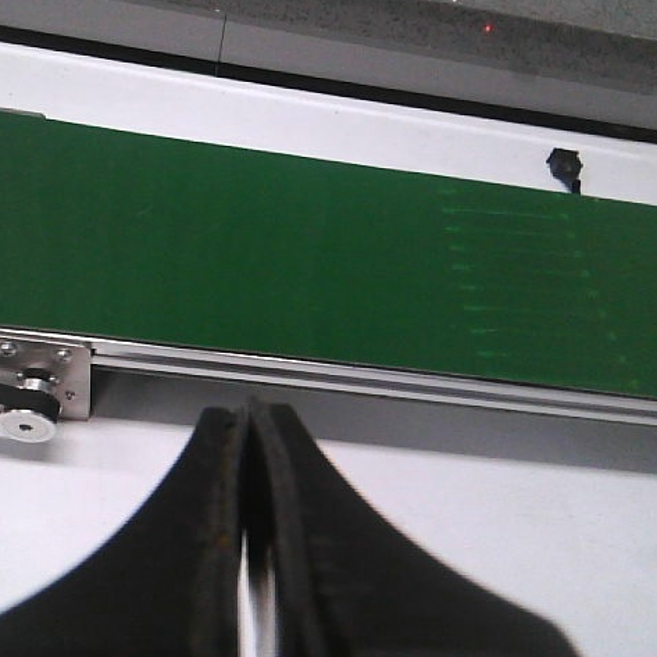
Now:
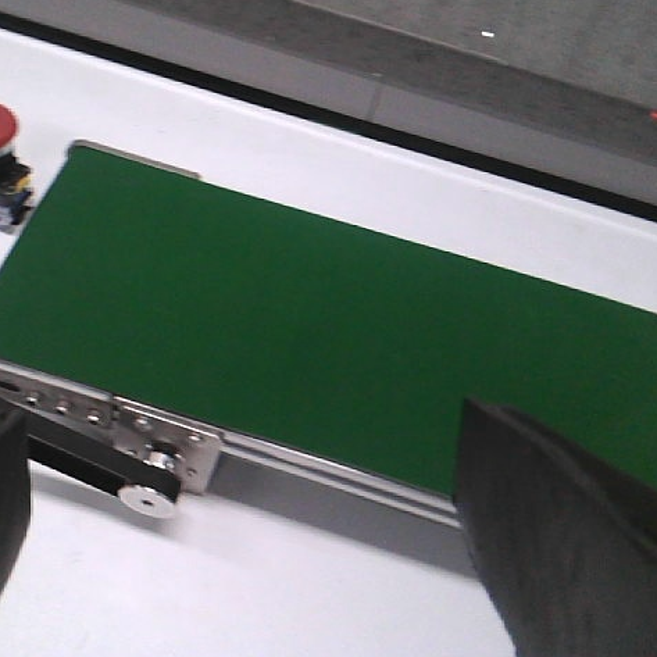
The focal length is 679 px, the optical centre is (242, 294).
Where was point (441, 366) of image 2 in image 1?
[295, 256]
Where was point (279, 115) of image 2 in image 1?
[130, 66]
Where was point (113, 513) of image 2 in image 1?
out of view
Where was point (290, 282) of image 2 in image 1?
[144, 202]
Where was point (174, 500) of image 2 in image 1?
[54, 421]
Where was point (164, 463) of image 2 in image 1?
[39, 388]
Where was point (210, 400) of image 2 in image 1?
[72, 317]
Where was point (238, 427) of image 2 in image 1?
[102, 336]
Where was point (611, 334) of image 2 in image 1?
[450, 208]
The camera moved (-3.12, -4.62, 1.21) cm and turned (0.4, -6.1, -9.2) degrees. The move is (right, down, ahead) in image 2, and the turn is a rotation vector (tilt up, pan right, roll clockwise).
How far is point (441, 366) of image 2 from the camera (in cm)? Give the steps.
Same point in image 1: (295, 256)
Lens distortion: small
Corrected for the turn = (295, 256) rotated by (-0.4, 6.1, 9.2) degrees = (373, 275)
Disparity in y = 275 - 366 = -91 px
Pixels from centre = 275 - 294 = -19 px
Depth = (focal length × move down - pixels from centre × move ahead) / disparity = (679 × (-4.62) - (-19) × 1.21) / (-91) = (-3136.98 - (-22.99)) / (-91) = -3113.99 / (-91) = 34.2 cm
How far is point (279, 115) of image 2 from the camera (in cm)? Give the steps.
Same point in image 1: (130, 66)
Lens distortion: small
Corrected for the turn = (130, 66) rotated by (-0.4, 6.1, 9.2) degrees = (240, 64)
Disparity in y = 64 - 115 = -51 px
Pixels from centre = 64 - 294 = -230 px
Depth = (focal length × move down - pixels from centre × move ahead) / disparity = (679 × (-4.62) - (-230) × 1.21) / (-51) = (-3136.98 - (-278.3)) / (-51) = -2858.68 / (-51) = 56.1 cm
